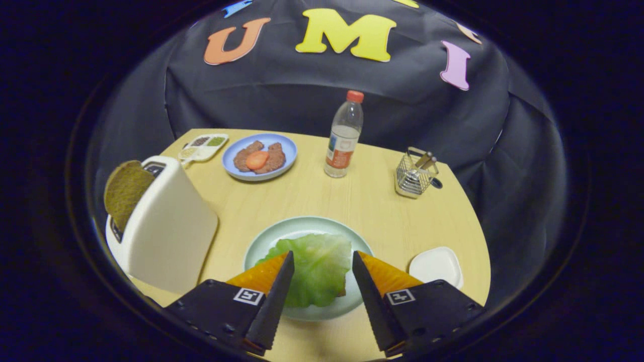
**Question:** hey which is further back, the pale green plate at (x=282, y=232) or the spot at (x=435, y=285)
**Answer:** The pale green plate at (x=282, y=232) is the more distant one.

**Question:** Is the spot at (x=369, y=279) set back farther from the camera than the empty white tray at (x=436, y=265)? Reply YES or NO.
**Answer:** NO

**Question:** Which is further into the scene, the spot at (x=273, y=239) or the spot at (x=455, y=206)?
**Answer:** That would be the spot at (x=455, y=206).

